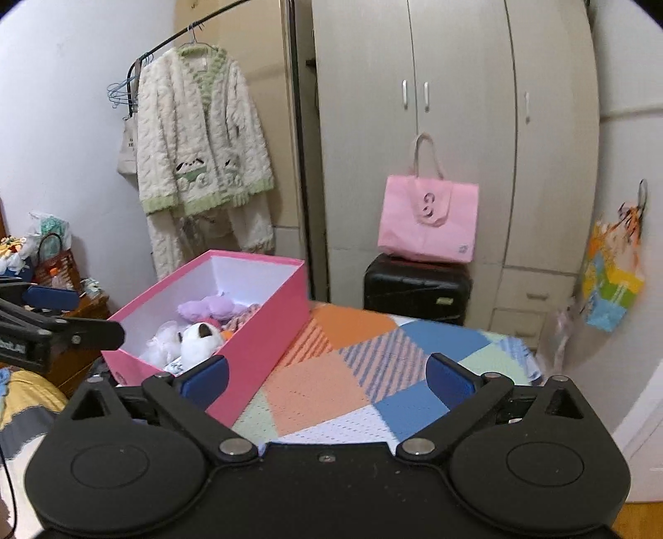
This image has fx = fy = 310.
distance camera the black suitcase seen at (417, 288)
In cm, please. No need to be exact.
94 cm.

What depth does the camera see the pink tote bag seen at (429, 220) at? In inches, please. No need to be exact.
37 in.

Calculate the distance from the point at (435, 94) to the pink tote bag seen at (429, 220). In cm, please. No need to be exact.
44 cm.

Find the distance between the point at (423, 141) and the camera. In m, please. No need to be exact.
0.93 m.

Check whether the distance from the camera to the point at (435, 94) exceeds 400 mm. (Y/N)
Y.

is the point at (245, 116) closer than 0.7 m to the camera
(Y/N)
N.

